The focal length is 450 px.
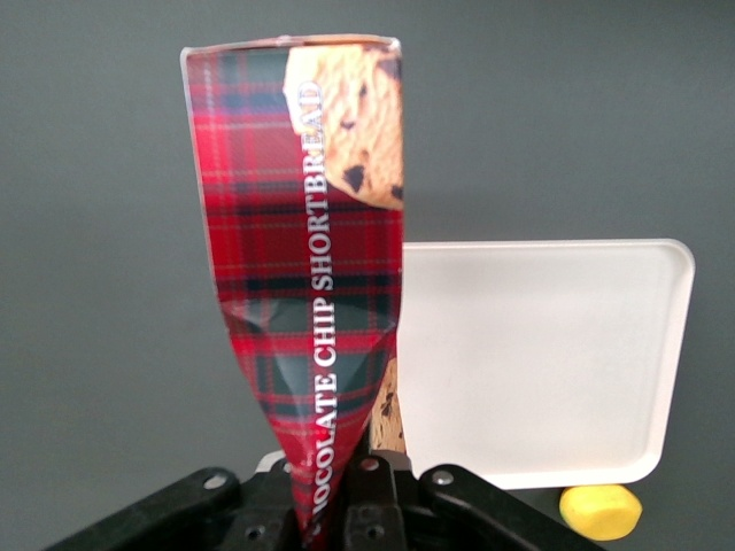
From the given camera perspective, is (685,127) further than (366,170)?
Yes

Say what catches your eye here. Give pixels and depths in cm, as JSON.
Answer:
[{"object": "box", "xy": [311, 311], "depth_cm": 8.7}, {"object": "tray", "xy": [540, 357], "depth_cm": 45.3}]

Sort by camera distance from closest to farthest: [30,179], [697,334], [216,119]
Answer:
[216,119] < [30,179] < [697,334]

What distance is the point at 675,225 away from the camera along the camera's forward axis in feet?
1.399

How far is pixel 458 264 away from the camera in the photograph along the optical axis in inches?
16.73

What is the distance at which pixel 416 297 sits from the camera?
1.414 ft

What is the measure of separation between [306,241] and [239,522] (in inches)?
2.28

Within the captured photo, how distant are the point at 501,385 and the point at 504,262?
13.0 cm

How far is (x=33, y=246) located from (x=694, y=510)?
747mm

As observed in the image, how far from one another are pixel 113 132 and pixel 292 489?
38.7 cm

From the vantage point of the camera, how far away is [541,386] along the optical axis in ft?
1.514

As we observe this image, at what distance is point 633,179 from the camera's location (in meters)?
0.413

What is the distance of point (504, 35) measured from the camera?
377mm

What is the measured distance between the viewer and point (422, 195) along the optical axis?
1.336 feet

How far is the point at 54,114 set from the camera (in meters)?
0.374

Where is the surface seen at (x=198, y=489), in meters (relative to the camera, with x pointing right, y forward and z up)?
(-0.041, 0.105, -0.049)

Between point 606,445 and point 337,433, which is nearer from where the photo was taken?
point 337,433

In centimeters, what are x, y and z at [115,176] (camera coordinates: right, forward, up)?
(-22.4, 38.9, 9.3)
